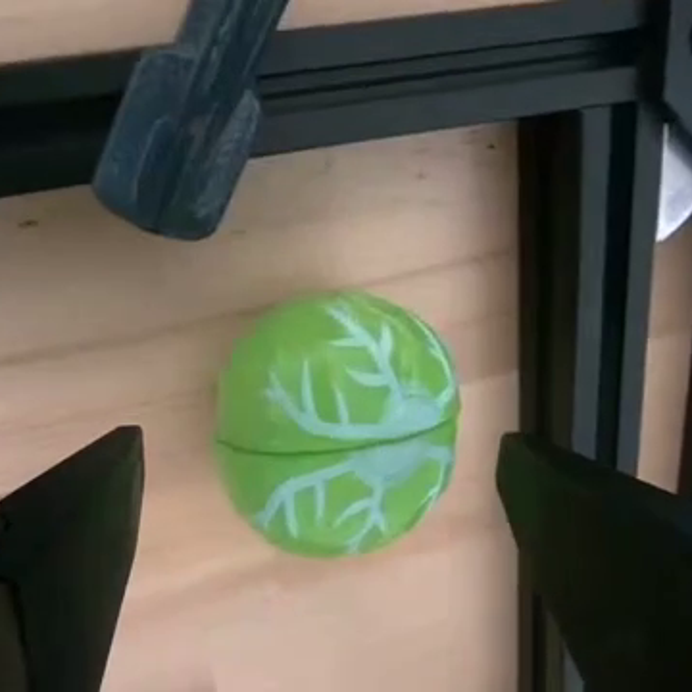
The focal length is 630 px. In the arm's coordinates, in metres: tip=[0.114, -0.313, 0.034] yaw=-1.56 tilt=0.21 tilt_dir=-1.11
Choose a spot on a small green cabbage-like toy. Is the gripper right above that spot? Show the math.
Small green cabbage-like toy: pixel (335, 423)
Spot straight below the gripper: (319, 456)
Offset right in the picture ~ 0.003 m
Offset up in the picture ~ 0.005 m
Picture right, in the arm's axes = (cos(yaw), sin(yaw)) = (cos(-1.56), sin(-1.56)) = (0.011, -1.000)
Picture up, in the arm's axes = (-sin(yaw), cos(yaw)) = (1.000, 0.011)
Move = offset right * picture right + offset up * picture up = 0.003 * (0.011, -1.000) + 0.005 * (1.000, 0.011) = (0.005, -0.003) m
New position = tip + move = (0.114, -0.313) + (0.005, -0.003) = (0.119, -0.316) m
Length of the move = sqrt(0.005**2 + (-0.003)**2) = 0.006 m
Lined up (within 0.02 m)? 0.006 < 0.02, so yes
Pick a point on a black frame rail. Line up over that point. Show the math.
Black frame rail: pixel (602, 289)
Spot straight below the gripper: (319, 456)
Offset right in the picture ~ 0.078 m
Offset up in the picture ~ 0.022 m
Picture right, in the arm's axes = (cos(yaw), sin(yaw)) = (cos(-1.56), sin(-1.56)) = (0.011, -1.000)
Picture up, in the arm's axes = (-sin(yaw), cos(yaw)) = (1.000, 0.011)
Move = offset right * picture right + offset up * picture up = 0.078 * (0.011, -1.000) + 0.022 * (1.000, 0.011) = (0.023, -0.078) m
New position = tip + move = (0.114, -0.313) + (0.023, -0.078) = (0.137, -0.391) m
Length of the move = sqrt(0.023**2 + (-0.078)**2) = 0.081 m
Lined up to begin with (within 0.02 m)? 0.081 >= 0.02, so no
